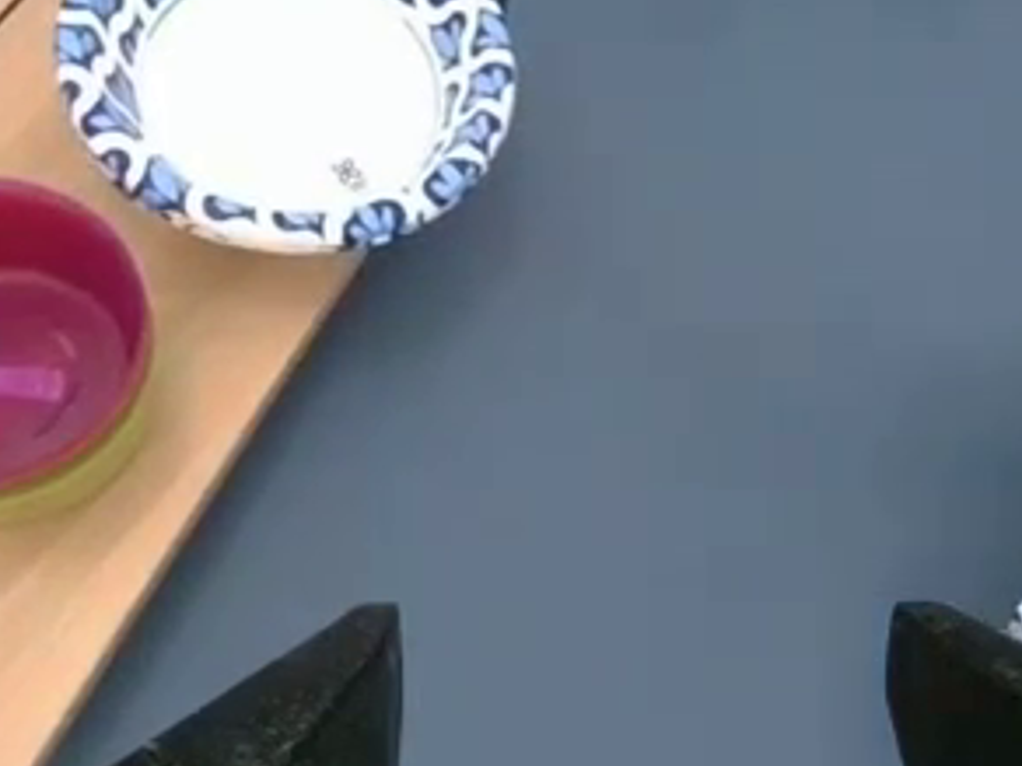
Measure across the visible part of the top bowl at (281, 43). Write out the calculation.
True size ≈ 18.1 cm
Edges: (66, 88), (508, 39)
Apparent size = √((508 − 66)² + (88 − 39)²) = 445 px
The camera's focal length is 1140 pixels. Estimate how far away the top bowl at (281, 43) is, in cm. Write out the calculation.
Distance from the camera = focal length × true size / apparent size = 1140 × 18.1 / 445 = 46.4 cm
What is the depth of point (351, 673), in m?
0.087
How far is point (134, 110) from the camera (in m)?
0.472
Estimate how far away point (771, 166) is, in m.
0.627
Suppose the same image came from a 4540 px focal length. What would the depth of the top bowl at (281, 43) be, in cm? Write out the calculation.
Distance from the camera = focal length × true size / apparent size = 4540 × 18.1 / 445 = 184.7 cm
